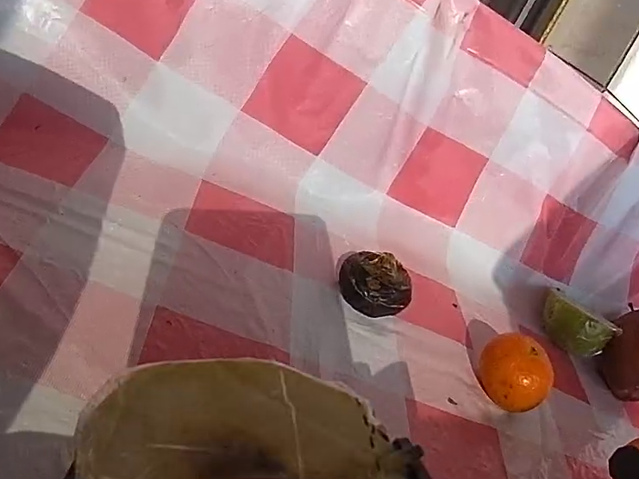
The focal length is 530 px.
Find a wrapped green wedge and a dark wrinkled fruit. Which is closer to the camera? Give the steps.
Wrapped green wedge: at (578, 322), depth: about 31.6 cm
Dark wrinkled fruit: at (373, 283), depth: about 25.3 cm
Comparison: 25.3 < 31.6
Closer to the camera: dark wrinkled fruit
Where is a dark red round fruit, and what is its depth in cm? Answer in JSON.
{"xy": [637, 353], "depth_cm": 30.4}
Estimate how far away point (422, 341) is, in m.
0.268
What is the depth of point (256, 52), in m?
0.275
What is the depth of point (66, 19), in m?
0.250
